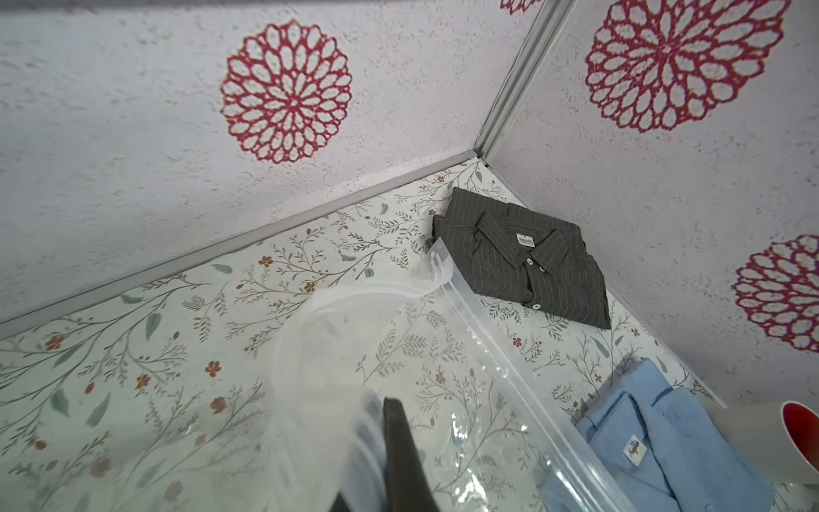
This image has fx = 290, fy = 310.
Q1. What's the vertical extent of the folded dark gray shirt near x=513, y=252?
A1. roughly 28 mm

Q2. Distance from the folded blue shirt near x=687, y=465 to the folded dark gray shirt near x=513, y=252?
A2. roughly 334 mm

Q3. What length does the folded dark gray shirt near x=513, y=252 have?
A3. roughly 307 mm

